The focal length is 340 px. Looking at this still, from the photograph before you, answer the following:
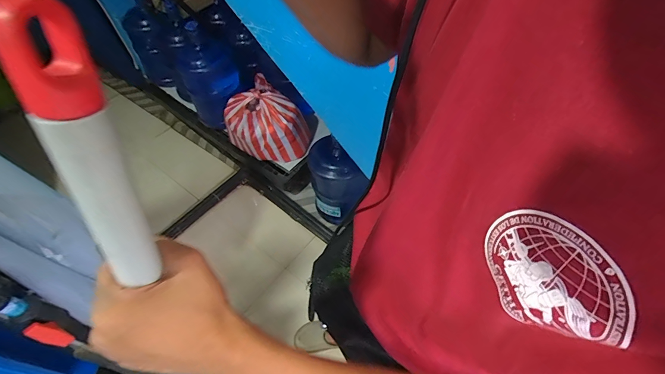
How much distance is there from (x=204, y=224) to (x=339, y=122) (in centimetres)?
88.4

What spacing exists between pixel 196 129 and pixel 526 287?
2.065 metres

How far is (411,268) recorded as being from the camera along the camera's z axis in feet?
1.052

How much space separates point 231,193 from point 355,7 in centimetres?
144.4

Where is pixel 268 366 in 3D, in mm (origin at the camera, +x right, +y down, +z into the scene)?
(-45, 126, 239)

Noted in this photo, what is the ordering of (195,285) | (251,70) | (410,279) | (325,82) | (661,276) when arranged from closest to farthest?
(661,276) → (195,285) → (410,279) → (325,82) → (251,70)

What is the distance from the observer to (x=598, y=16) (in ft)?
0.447

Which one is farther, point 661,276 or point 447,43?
point 447,43

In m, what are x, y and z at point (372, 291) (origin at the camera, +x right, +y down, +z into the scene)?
(0.043, 0.114, 0.372)

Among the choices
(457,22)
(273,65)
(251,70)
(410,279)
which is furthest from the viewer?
(251,70)

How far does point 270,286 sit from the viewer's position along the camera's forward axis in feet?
4.464

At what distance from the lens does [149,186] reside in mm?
1500

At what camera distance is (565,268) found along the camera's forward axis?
166mm

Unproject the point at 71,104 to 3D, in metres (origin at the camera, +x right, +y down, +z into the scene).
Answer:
(-0.111, -0.035, 0.146)

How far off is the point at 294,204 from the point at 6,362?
113.2cm

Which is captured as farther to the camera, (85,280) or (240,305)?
(240,305)

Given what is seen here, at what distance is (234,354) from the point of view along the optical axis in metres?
0.237

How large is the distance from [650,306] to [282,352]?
209 mm

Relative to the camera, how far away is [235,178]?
1.718m

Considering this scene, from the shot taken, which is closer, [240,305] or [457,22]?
[457,22]

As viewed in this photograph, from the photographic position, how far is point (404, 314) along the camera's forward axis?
0.354 meters

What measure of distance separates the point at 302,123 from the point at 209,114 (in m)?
0.468

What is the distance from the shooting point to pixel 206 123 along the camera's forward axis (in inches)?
68.76
